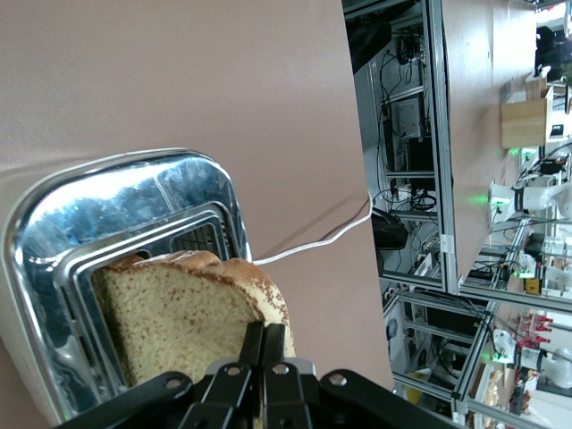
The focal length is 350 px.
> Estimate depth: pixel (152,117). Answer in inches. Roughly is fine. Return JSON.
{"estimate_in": 16}
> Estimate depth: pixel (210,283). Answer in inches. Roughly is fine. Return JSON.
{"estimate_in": 6}
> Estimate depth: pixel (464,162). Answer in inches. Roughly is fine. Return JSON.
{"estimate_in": 55}
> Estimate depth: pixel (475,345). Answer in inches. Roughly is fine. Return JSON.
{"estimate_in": 78}
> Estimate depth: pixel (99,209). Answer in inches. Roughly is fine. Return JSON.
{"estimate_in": 8}
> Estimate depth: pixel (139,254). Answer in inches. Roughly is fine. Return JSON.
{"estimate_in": 9}
